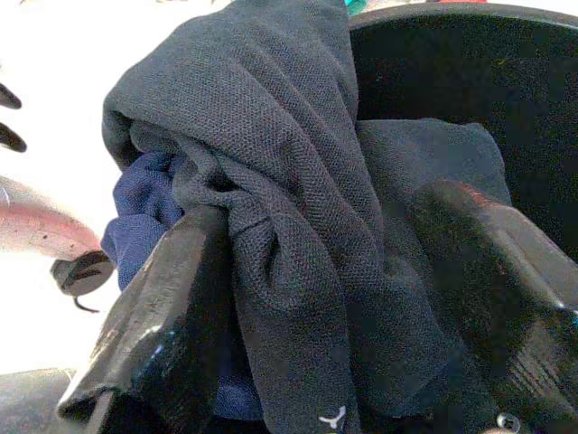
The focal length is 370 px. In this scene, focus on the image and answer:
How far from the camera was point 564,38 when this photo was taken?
0.657ft

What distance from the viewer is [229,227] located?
8.7 centimetres

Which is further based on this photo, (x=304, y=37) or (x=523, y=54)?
(x=523, y=54)

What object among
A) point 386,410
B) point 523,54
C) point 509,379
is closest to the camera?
point 509,379

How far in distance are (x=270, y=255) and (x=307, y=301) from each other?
0.53 inches

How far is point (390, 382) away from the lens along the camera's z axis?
4.14 inches

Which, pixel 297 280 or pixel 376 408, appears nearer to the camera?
pixel 297 280

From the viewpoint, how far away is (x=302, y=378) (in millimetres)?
86

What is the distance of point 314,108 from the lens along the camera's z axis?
4.57 inches

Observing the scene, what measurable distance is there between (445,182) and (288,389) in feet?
0.211

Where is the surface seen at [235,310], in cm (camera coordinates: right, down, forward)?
(-1.3, 2.4, 9.0)

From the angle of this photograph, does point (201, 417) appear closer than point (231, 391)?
Yes

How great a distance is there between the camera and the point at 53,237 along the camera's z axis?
1.579 ft

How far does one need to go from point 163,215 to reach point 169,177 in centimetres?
1.3

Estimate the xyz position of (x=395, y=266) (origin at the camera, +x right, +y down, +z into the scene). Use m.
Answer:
(0.031, 0.016, 0.108)

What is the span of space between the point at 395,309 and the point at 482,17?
188mm

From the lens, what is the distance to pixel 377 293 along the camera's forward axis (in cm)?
9.6

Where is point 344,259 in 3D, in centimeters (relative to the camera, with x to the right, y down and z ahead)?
(1.4, 1.2, 9.2)

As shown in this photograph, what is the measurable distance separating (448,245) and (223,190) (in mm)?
56

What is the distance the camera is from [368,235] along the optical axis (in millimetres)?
95

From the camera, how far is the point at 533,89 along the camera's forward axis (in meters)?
0.230

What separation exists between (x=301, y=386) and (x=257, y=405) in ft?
0.086

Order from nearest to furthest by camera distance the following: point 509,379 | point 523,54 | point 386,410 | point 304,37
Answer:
point 509,379 → point 386,410 → point 304,37 → point 523,54
